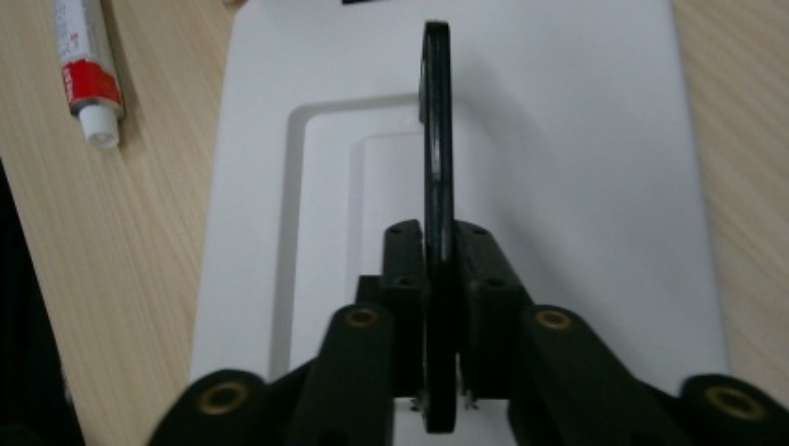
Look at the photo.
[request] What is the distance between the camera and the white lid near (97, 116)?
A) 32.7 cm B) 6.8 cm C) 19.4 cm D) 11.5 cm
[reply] C
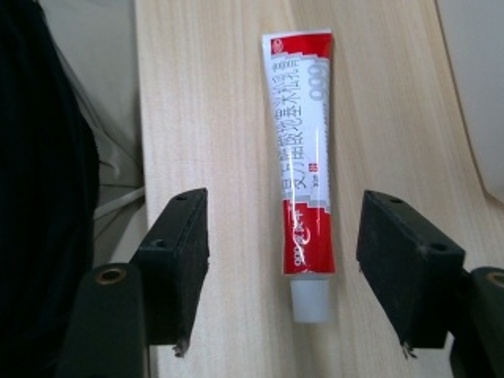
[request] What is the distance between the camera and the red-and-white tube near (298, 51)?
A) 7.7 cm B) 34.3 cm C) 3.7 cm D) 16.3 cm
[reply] D
